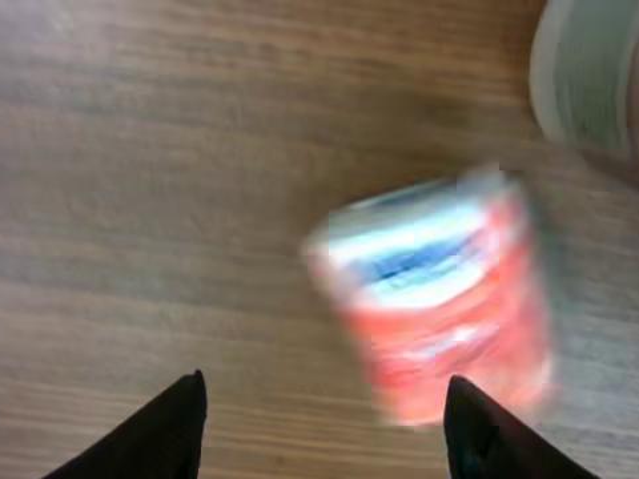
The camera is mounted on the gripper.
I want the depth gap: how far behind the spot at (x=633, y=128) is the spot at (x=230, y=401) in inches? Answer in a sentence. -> Relative to the camera, the spot at (x=230, y=401) is deeper than the spot at (x=633, y=128) by 4.2 inches.
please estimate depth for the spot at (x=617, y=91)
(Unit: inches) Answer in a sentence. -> The spot at (x=617, y=91) has a depth from the camera of 2.9 inches.
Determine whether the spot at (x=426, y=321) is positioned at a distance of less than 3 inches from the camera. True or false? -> false
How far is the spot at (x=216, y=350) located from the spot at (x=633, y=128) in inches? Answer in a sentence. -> The spot at (x=216, y=350) and the spot at (x=633, y=128) are 5.8 inches apart.
